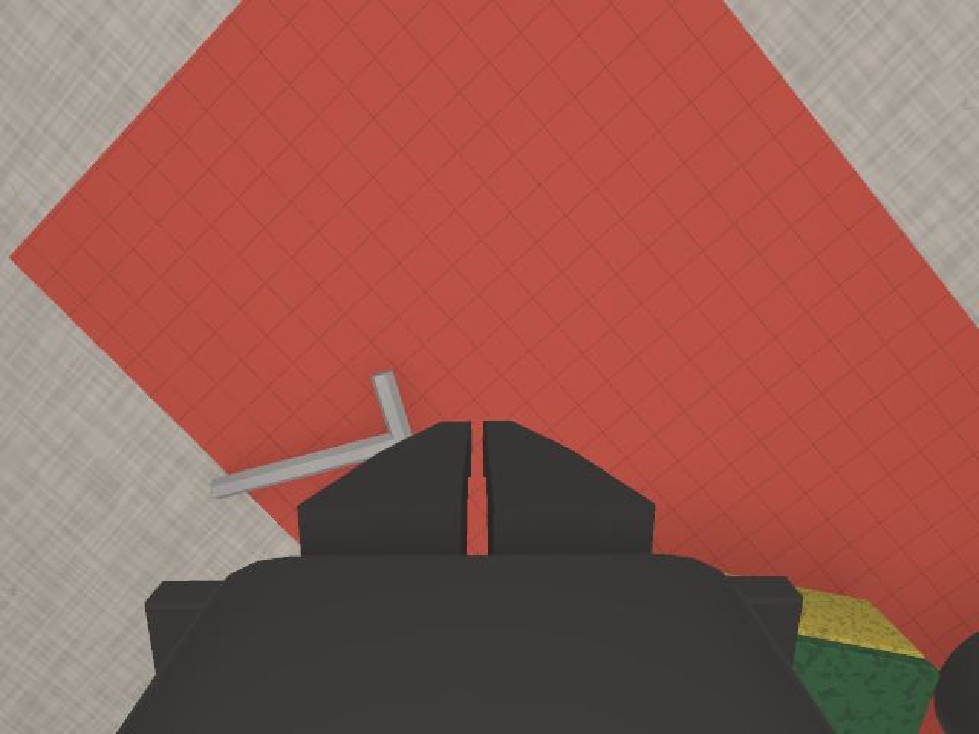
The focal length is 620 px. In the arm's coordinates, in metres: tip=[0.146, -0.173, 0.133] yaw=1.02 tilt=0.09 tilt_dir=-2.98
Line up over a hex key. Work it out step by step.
Hex key: pixel (326, 456)
Spot straight below the gripper: (486, 388)
Offset right in the picture ≈ -0.056 m
Offset up in the picture ≈ -0.024 m
Picture right, in the arm's axes = (cos(yaw), sin(yaw)) = (cos(1.02), sin(1.02)) = (0.523, 0.852)
Picture up, in the arm's axes = (-sin(yaw), cos(yaw)) = (-0.852, 0.523)
Move = offset right × picture right + offset up × picture up = -0.056 × (0.523, 0.852) + (-0.024) × (-0.852, 0.523) = (-0.009, -0.060) m
Target = tip + move = (0.146, -0.173) + (-0.009, -0.060) = (0.137, -0.233) m
Length of the move = √((-0.009)² + (-0.060)²) = 0.061 m
Lined up before the move (within 0.02 m)? 0.061 ≥ 0.02, so no
